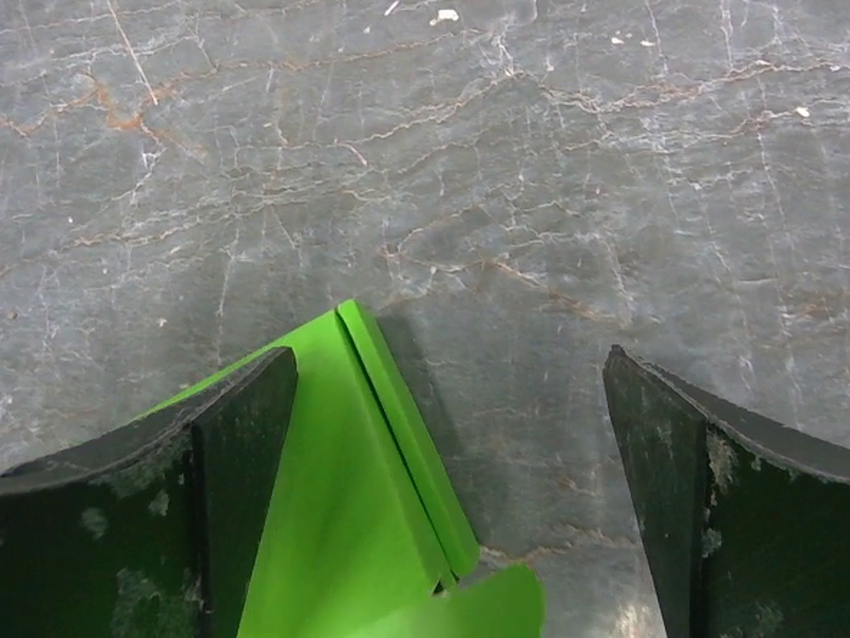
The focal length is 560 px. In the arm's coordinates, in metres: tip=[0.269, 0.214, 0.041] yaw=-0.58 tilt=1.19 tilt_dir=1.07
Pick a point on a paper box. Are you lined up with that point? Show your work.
Paper box: at (343, 495)
Spot straight below the gripper: (465, 379)
Offset right in the picture ≈ -0.025 m
Offset up in the picture ≈ -0.032 m
Picture right, in the arm's axes = (cos(yaw), sin(yaw)) = (cos(-0.58), sin(-0.58)) = (0.836, -0.548)
Picture up, in the arm's axes = (-sin(yaw), cos(yaw)) = (0.548, 0.836)
Move = offset right × picture right + offset up × picture up = -0.025 × (0.836, -0.548) + (-0.032) × (0.548, 0.836) = (-0.038, -0.013) m
Goal = tip + move = (0.269, 0.214) + (-0.038, -0.013) = (0.231, 0.201) m
Length of the move = √((-0.038)² + (-0.013)²) = 0.040 m
Lined up (within 0.02 m)? 0.040 ≥ 0.02, so no
